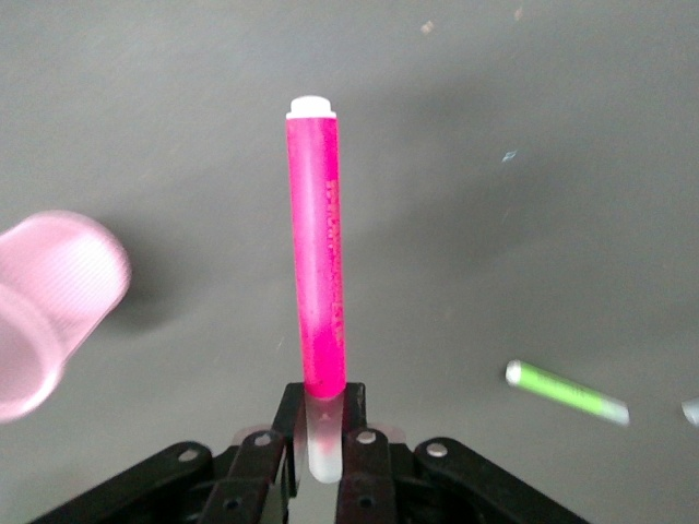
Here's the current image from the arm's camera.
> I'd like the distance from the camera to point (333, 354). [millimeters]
145 millimeters
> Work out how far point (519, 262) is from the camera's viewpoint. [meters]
0.324 meters
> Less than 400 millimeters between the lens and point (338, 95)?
yes
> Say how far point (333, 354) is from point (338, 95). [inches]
7.1 inches
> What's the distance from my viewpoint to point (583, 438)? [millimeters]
413 millimeters
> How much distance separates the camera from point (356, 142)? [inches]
10.9 inches
